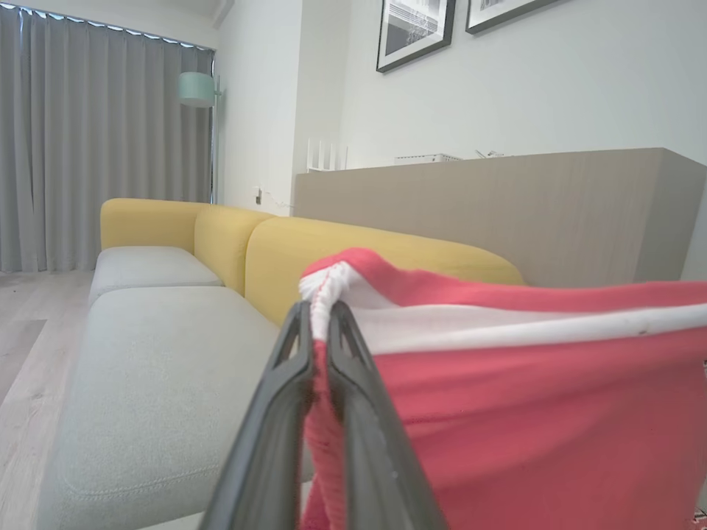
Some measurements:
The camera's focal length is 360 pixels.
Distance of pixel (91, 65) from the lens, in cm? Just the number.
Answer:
283.0
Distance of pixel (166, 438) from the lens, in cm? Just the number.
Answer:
53.6
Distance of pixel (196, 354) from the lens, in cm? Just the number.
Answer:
81.8
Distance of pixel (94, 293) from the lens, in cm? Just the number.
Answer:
140.7
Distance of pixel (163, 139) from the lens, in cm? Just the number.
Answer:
321.0
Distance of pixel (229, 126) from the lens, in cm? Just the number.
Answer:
290.6
